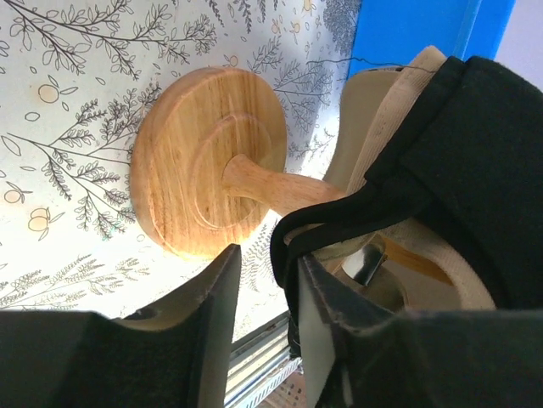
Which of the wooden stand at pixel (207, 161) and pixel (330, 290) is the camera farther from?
the wooden stand at pixel (207, 161)
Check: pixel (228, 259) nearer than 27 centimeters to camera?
yes
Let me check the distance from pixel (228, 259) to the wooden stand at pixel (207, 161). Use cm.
around 12.6 centimeters
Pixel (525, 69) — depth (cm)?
around 69.0 centimeters
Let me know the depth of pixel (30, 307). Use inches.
around 7.5 inches
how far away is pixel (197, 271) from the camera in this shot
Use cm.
around 30.5 centimeters
